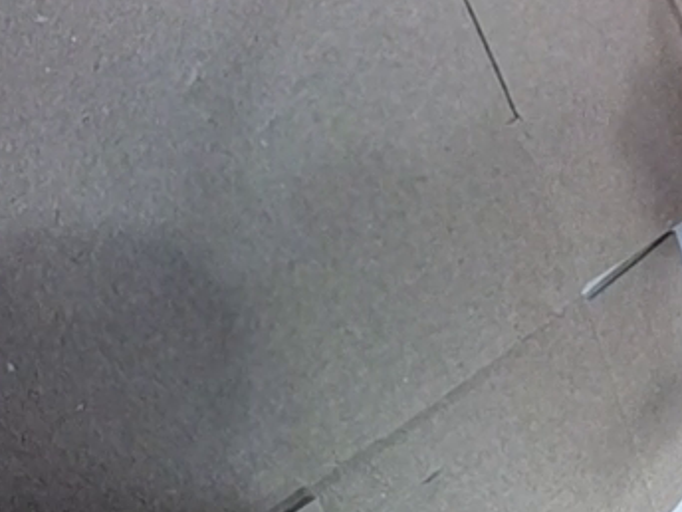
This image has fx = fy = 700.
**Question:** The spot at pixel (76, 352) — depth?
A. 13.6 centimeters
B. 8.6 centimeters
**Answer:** B

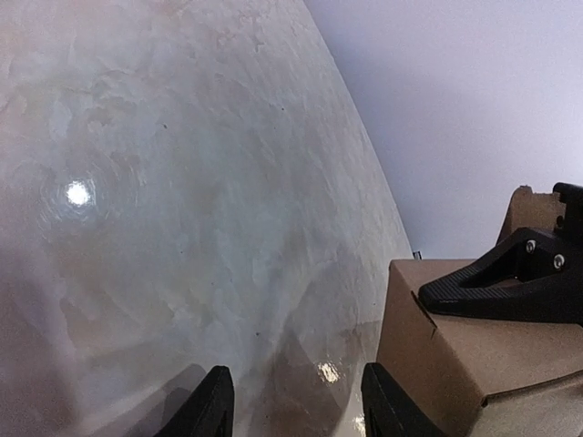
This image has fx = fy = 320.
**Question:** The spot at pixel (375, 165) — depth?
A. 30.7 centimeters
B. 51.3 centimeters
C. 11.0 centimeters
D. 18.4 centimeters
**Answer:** B

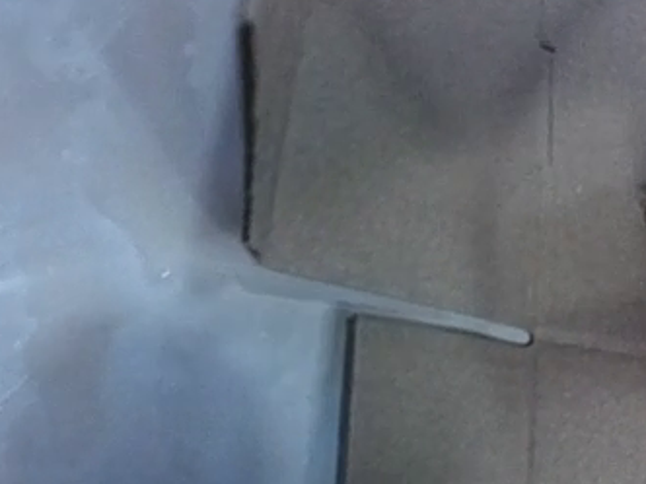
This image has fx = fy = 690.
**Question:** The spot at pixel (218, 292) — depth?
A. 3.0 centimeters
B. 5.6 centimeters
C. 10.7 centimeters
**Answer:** C

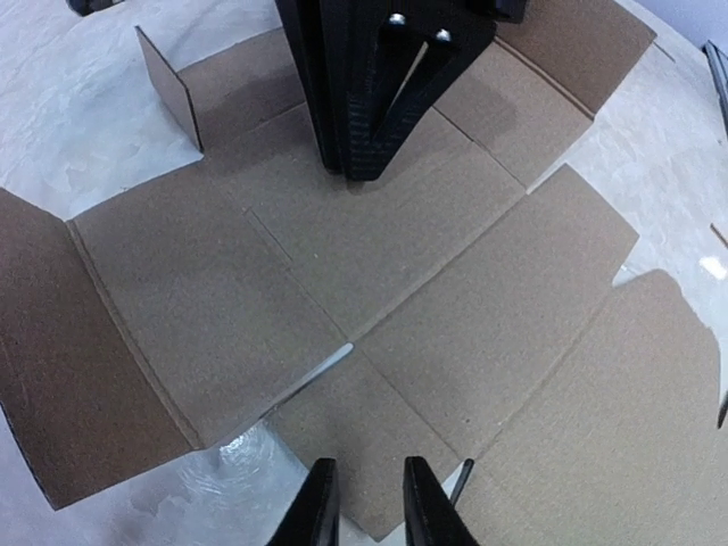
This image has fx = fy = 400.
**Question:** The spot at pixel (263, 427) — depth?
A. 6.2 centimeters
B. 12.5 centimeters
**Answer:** B

